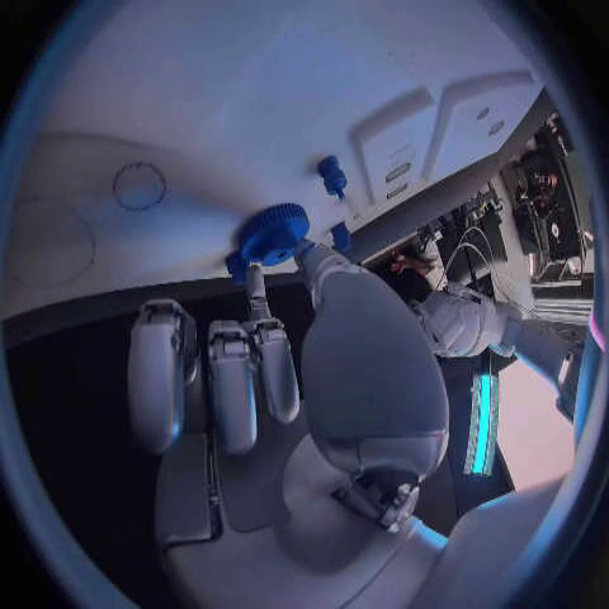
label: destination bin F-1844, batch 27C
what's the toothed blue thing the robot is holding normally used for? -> it's normally used to pass turning motion on to other parts by meshing its teeth with theirs.
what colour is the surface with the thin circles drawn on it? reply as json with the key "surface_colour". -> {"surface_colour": "white"}
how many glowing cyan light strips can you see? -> just one
Say the depth of the gear at (273, 234). Roughly is fine. -> 13 cm.
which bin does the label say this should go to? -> bin F-1844
